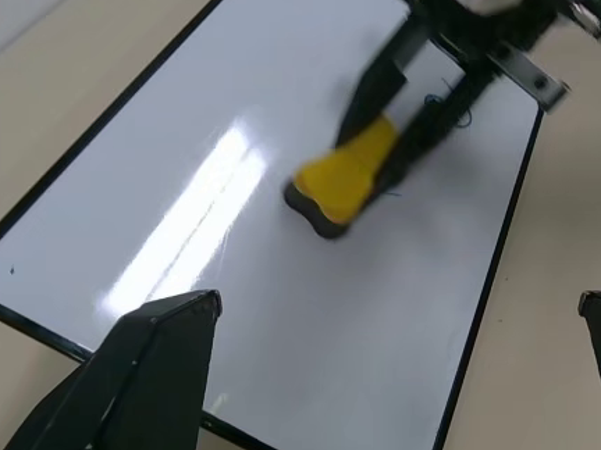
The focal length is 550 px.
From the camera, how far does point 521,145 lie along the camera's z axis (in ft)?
1.03

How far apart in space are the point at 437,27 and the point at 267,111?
0.08 m

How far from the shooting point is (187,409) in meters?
0.08

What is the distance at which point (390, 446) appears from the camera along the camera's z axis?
0.700 ft

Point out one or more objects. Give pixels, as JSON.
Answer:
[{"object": "drawings", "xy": [466, 118]}]

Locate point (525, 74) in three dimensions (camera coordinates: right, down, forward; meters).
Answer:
(0.093, -0.063, 0.220)

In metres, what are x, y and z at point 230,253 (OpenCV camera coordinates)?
(-0.027, 0.012, 0.222)

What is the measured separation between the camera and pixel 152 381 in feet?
0.23

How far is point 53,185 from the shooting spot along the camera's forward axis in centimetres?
20.7

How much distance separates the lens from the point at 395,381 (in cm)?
22.7

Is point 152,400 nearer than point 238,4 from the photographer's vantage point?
Yes

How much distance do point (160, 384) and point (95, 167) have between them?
6.29 inches

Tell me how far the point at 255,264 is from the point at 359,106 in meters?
0.08

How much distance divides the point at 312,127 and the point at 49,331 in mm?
142

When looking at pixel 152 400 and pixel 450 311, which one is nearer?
pixel 152 400

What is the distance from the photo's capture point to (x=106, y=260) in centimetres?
20.1

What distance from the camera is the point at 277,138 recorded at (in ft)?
0.83

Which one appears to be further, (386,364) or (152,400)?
(386,364)
